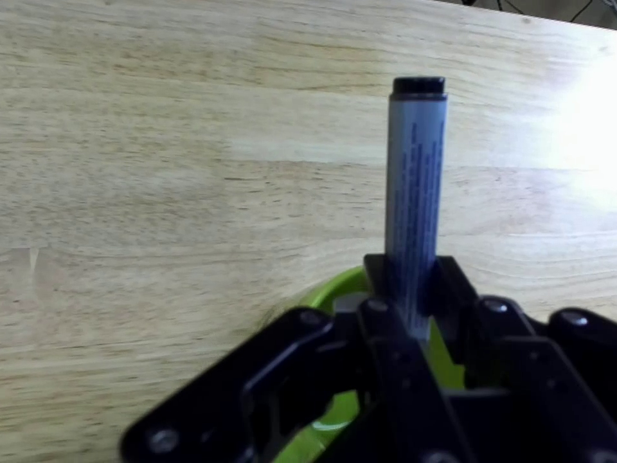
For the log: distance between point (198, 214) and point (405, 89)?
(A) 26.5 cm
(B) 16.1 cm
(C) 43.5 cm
B
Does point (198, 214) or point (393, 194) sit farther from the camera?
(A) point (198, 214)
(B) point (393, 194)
A
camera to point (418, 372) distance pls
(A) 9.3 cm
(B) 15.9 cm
A
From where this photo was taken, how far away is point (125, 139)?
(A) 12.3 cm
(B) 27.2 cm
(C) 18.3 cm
B
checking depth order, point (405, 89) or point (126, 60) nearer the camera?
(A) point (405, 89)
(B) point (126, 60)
A
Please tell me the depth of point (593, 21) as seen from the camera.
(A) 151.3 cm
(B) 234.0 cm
A
